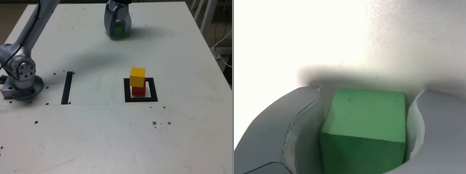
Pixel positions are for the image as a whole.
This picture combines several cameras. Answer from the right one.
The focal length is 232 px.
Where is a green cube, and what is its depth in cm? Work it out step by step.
Position in the image: (364, 128)
Opposite edges: (320, 134), (405, 134)
Span in pixels = 405 - 320 = 85 px
True span: about 3.8 cm
Distance = focal length * true span / span in pixels = 232 * 3.8 / 85 = 10.4 cm
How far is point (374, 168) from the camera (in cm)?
11.2
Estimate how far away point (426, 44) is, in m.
0.112
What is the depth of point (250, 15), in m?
0.128
